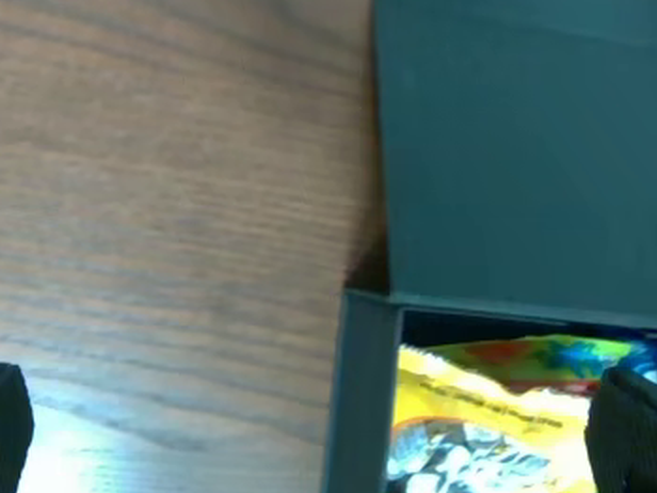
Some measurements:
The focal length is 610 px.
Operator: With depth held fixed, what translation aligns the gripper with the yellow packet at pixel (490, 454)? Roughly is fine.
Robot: Roughly 0.08 m right and 0.15 m down.
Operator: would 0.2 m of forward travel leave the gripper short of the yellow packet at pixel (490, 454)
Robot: No
